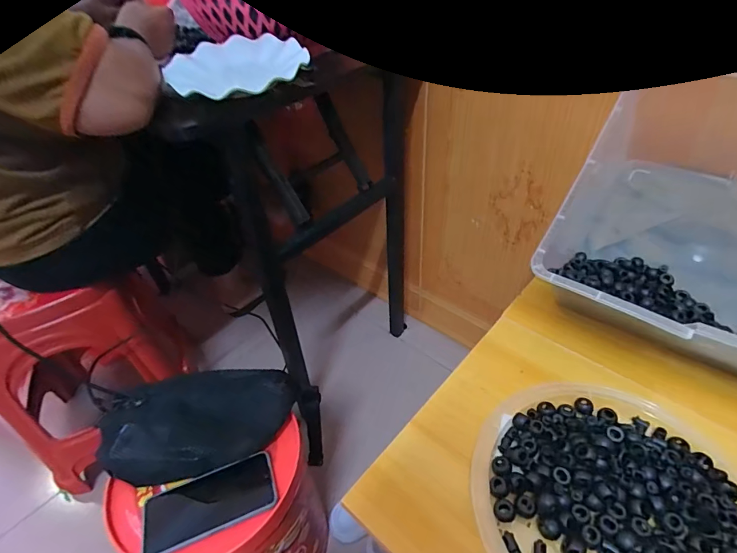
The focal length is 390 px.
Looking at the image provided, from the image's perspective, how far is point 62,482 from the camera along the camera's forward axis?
870 millimetres

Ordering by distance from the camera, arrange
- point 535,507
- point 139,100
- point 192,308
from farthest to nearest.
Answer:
point 192,308 > point 139,100 > point 535,507

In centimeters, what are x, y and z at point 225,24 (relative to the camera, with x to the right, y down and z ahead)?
(-21.2, -37.5, 58.6)

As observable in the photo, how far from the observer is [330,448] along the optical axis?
3.037 ft

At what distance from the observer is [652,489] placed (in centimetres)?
33.8

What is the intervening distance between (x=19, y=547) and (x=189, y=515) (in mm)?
720

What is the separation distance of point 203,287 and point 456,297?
72.9cm

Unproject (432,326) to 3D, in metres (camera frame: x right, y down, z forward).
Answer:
(0.188, 0.147, 1.161)

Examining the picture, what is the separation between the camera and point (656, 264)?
500 mm

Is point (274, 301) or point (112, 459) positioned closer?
point (112, 459)

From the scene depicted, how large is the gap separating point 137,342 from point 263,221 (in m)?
0.405

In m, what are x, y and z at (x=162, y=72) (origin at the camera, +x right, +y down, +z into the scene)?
(-0.272, -0.269, 0.520)

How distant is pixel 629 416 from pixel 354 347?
0.796m

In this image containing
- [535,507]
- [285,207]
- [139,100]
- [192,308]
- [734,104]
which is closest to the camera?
[535,507]

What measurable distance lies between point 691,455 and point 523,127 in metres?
0.527

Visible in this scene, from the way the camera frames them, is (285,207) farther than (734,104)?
Yes

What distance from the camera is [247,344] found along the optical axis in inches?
48.78

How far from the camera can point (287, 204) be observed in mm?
668

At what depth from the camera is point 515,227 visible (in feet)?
2.592

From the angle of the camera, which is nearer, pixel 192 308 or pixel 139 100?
pixel 139 100

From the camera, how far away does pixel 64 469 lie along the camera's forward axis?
2.762ft

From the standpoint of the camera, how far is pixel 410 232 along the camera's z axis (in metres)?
0.999

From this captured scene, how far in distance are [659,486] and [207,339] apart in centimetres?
116.2
